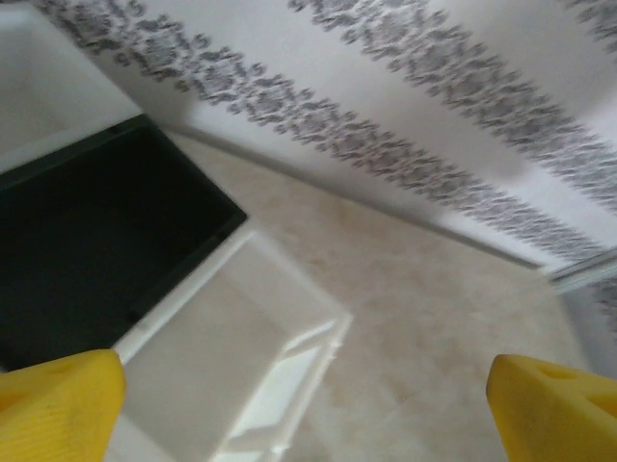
how far away is the white bin at (x=231, y=366) from the camera in this shot
Reply in plain English. Answer: Depth: 32.6 centimetres.
Say which is more distant from the camera: the spot at pixel (x=502, y=114) or the black bin at (x=96, y=241). Reply in plain English. Answer: The spot at pixel (x=502, y=114) is deeper.
Quick one: depth of the spot at pixel (x=51, y=251)? Reply in plain English. Answer: It's 28.3 centimetres away.
Would you say the spot at pixel (x=402, y=407) is behind the spot at pixel (x=415, y=287), depth-wise, from the camera's view? (Y/N) Answer: N
Distance of the spot at pixel (x=378, y=322) from the lens? Reply in plain English. Answer: It's about 44.9 centimetres away.
Which lies at the greater depth: the spot at pixel (x=307, y=157) or the spot at pixel (x=468, y=303)? Reply in plain English. Answer: I think the spot at pixel (x=468, y=303).
